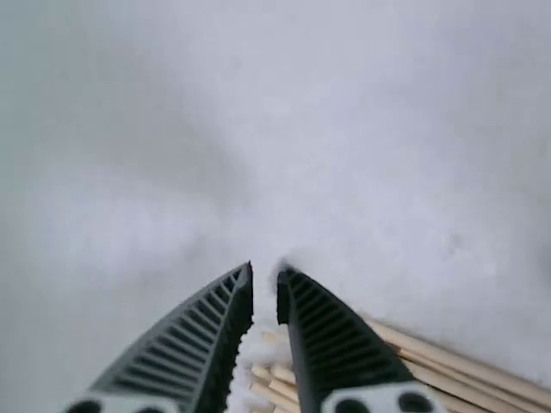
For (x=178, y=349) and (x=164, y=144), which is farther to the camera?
(x=164, y=144)

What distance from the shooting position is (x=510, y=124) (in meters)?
0.153

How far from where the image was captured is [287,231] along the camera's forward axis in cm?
16.3

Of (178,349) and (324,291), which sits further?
(324,291)

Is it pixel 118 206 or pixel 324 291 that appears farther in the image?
pixel 118 206

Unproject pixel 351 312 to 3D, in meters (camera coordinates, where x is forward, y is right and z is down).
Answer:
(0.105, 0.020, 0.028)

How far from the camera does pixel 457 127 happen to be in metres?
0.153

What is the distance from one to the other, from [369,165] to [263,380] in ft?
0.346

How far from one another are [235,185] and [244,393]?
100mm

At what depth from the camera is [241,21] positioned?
0.141m

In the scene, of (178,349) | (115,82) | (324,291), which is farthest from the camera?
(115,82)

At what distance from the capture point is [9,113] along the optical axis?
0.486 feet

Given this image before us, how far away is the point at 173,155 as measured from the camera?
153mm

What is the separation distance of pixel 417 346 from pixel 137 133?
0.149m

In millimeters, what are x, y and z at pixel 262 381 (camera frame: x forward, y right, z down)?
(174, -6, 78)

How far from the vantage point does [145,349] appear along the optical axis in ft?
0.299

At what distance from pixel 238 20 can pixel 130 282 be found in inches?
4.51

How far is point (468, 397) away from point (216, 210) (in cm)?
14.0

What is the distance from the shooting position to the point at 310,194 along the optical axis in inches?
6.24

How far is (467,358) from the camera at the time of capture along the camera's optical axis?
0.180 metres

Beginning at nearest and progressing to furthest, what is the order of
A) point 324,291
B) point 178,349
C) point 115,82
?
point 178,349
point 324,291
point 115,82

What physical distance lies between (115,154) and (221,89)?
0.049m

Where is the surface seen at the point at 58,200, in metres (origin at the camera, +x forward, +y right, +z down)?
(0.157, -0.087, -0.003)
